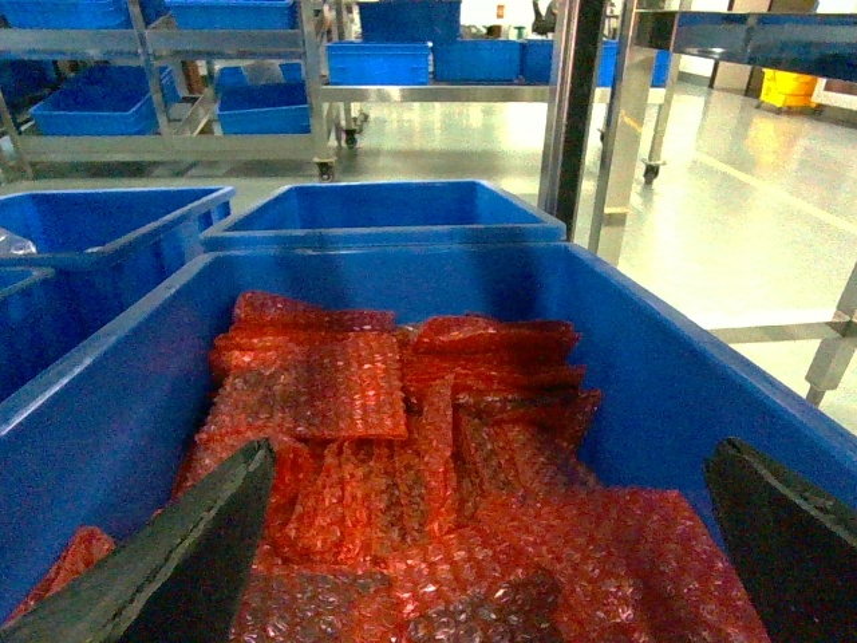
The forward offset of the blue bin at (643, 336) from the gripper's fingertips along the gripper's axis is 23.2 cm.
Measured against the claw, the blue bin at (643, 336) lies right.
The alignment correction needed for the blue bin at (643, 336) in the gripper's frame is 12.4 cm to the right and 11.1 cm down.
